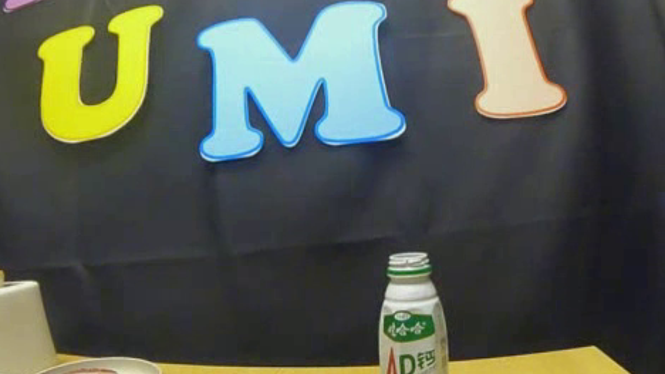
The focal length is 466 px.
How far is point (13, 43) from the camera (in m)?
0.797
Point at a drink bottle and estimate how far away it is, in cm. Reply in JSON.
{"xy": [414, 346], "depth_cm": 38.0}
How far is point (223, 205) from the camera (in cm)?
76.1
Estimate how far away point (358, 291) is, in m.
0.744
